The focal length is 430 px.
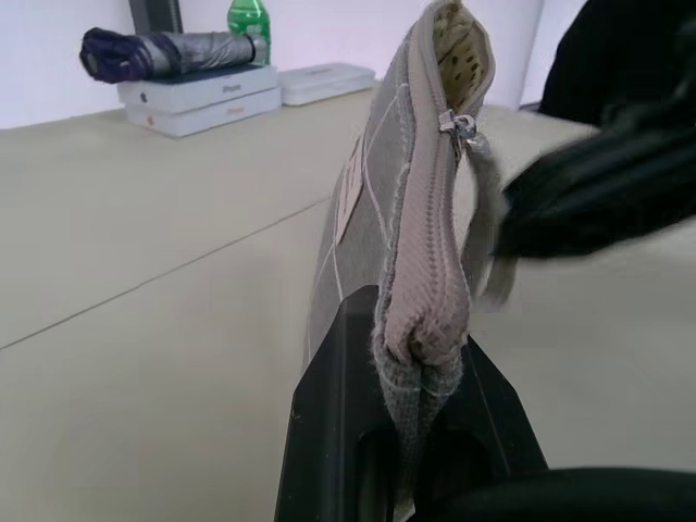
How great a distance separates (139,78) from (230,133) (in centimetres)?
10.7

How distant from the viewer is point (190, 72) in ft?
1.638

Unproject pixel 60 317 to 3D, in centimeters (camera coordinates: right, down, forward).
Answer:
(-15.3, 2.9, 22.9)

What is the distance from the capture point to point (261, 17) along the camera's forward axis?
59.7 centimetres

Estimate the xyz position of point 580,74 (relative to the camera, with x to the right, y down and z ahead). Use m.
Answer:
(0.436, -0.352, 0.794)

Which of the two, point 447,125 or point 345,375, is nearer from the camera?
point 345,375

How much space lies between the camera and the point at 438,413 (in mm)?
60

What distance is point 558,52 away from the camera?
0.824 m

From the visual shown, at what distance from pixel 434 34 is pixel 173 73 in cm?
43.2

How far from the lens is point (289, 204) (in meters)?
0.339

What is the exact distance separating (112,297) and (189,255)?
0.055m

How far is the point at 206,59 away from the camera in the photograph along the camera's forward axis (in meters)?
0.509

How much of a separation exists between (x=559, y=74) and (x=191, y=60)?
2.246 feet

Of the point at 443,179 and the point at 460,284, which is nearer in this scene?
the point at 460,284

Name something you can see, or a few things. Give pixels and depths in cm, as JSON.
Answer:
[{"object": "grid pouch", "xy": [402, 218], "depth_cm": 7.6}]

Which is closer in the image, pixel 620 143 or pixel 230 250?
pixel 620 143

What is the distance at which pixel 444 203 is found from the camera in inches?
3.05

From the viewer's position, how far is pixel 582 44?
0.788m
